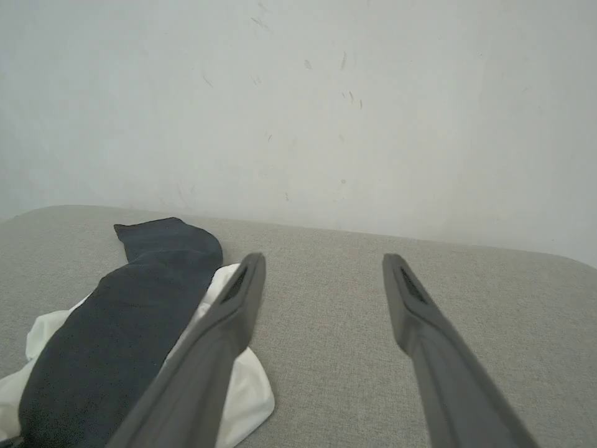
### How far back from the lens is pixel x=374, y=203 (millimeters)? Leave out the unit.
638

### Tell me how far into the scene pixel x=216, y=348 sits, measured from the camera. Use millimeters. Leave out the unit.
78

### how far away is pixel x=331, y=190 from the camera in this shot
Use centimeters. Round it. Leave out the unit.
65

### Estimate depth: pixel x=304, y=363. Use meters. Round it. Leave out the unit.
0.29

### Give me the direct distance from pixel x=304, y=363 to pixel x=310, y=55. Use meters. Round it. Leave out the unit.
0.49

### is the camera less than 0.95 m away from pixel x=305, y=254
Yes

